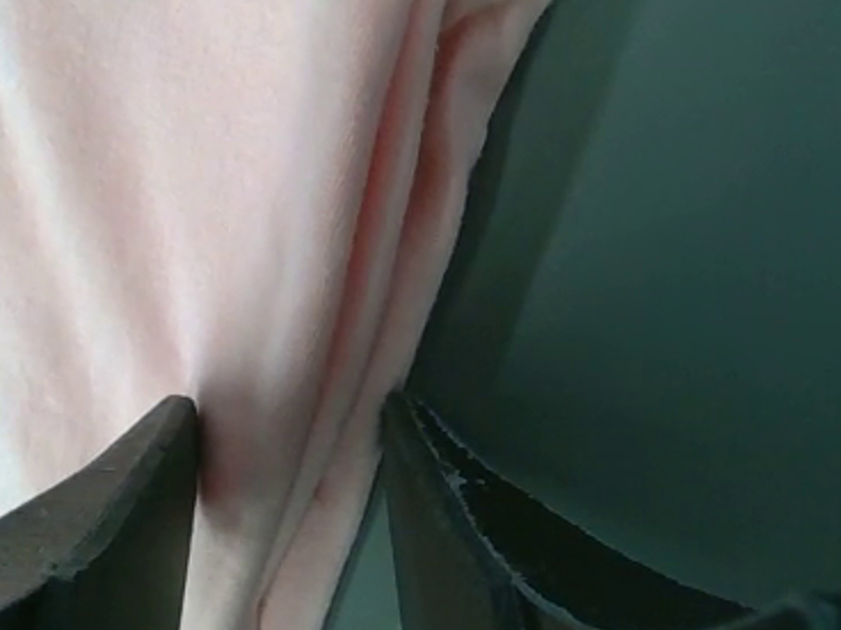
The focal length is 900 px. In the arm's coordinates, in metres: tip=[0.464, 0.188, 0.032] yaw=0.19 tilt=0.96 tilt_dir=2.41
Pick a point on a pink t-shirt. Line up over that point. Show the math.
Pink t-shirt: pixel (85, 83)
Where the gripper would land: (290, 416)
Error right in the picture ~ -0.029 m
Error up in the picture ~ 0.055 m
Picture right, in the arm's axes = (cos(yaw), sin(yaw)) = (cos(0.19), sin(0.19)) = (0.982, 0.189)
Picture up, in the arm's axes = (-sin(yaw), cos(yaw)) = (-0.189, 0.982)
Move = error right * picture right + error up * picture up = -0.029 * (0.982, 0.189) + 0.055 * (-0.189, 0.982) = (-0.039, 0.049) m
New position = tip + move = (0.464, 0.188) + (-0.039, 0.049) = (0.425, 0.237) m
Length of the move = sqrt((-0.039)**2 + 0.049**2) = 0.063 m
Lined up to begin with (within 0.02 m)? 0.063 >= 0.02, so no
